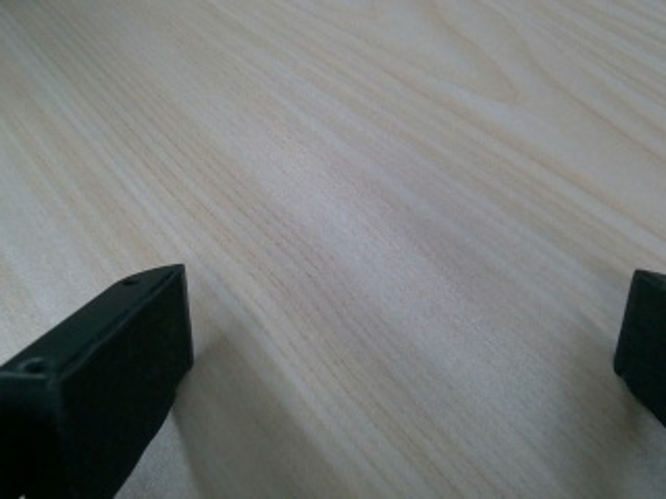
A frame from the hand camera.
- What distance is the surface at 271,217 from the camera at?
- Approximately 115 mm.
- Less than 50 mm between the lens and the surface at 88,177? Yes or no?
- No.
- What's the distance to the surface at 637,231 from the camera position?
- Approximately 107 mm.
